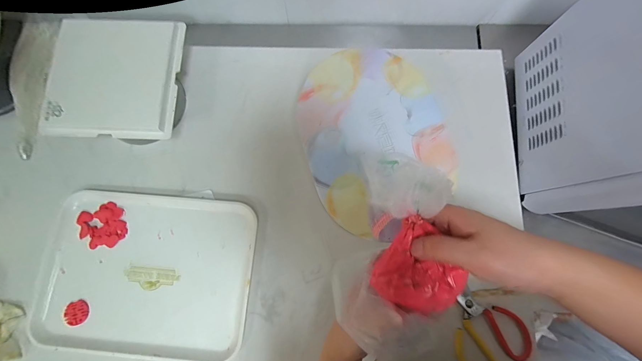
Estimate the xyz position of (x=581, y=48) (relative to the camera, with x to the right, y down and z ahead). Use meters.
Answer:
(0.411, -0.208, 0.436)

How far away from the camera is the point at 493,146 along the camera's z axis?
562 mm

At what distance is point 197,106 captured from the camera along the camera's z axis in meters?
0.561

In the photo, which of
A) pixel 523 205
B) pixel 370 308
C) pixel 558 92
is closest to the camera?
pixel 370 308

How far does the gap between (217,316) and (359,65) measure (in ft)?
1.690

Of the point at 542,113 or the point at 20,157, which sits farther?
the point at 20,157

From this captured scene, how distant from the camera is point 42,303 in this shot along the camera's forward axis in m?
0.489

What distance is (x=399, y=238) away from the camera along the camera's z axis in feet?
0.900

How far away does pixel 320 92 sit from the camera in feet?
1.609

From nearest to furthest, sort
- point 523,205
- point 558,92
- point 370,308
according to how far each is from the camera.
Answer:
point 370,308, point 558,92, point 523,205

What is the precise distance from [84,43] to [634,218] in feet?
3.414

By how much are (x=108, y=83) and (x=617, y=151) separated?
0.825 meters

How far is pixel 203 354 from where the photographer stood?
47.6 centimetres

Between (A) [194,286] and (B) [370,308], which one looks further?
(A) [194,286]

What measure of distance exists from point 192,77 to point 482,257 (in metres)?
0.598

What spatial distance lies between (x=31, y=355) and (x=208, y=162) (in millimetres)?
460

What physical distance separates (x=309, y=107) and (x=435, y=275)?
336 millimetres

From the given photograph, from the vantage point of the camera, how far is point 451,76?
588 millimetres

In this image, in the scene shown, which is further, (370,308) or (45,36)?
(45,36)

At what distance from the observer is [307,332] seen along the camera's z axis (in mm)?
489

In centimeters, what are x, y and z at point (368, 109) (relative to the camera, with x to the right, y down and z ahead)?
(8.3, -12.5, 48.7)

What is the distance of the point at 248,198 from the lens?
0.533 m

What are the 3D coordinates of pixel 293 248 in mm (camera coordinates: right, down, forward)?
(-52, 128, 517)
